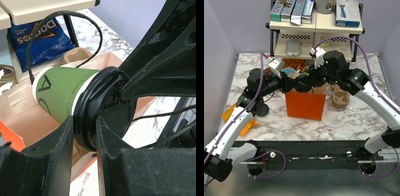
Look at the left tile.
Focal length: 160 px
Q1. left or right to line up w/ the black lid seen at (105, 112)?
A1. From what I can see, right.

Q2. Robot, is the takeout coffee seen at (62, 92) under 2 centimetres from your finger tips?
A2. No.

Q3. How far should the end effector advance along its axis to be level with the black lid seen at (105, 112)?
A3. The black lid seen at (105, 112) is 0.7 centimetres ahead.

